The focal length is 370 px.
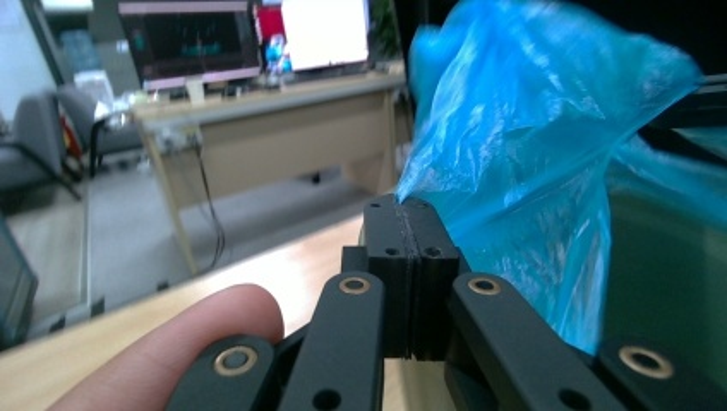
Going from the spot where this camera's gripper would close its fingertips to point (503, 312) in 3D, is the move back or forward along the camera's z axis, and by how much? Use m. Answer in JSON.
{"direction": "back", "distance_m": 0.049}

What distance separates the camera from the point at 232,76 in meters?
1.919

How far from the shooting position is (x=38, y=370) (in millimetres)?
401

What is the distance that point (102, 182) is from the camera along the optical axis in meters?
3.030

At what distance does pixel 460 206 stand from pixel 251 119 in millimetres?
1607

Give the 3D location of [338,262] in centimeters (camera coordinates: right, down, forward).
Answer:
(-3.5, 8.3, 53.9)

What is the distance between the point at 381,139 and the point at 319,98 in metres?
0.476

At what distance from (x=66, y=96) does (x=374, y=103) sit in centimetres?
262.0

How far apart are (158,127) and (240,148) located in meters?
0.330

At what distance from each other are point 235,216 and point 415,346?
2.309 metres

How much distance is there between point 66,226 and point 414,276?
2878 millimetres

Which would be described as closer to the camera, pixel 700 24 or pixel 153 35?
pixel 700 24

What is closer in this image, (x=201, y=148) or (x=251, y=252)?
(x=201, y=148)

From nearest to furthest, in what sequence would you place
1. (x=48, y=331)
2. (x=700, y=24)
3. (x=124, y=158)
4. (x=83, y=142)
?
(x=700, y=24), (x=48, y=331), (x=83, y=142), (x=124, y=158)

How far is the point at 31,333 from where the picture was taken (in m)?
1.415

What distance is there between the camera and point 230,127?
1.573 m

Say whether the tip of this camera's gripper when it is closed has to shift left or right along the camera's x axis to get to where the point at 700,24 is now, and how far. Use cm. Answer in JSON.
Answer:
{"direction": "right", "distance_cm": 84.0}

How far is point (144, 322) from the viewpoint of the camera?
457 mm

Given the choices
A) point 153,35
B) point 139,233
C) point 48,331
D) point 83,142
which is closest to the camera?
point 48,331

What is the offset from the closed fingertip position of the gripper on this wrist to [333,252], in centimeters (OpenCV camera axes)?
(-5.4, 6.4, 45.4)

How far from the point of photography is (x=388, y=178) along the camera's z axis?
222.5 centimetres

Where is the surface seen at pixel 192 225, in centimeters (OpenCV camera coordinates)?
(-100.0, 11.5, 218.4)

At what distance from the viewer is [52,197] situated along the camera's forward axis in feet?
9.163

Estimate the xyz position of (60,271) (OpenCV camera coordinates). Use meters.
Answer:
(-1.477, 0.322, 1.804)

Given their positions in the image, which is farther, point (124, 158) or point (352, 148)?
point (124, 158)

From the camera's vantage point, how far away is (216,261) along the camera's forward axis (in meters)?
1.824

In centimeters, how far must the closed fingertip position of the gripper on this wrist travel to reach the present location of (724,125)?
26.7
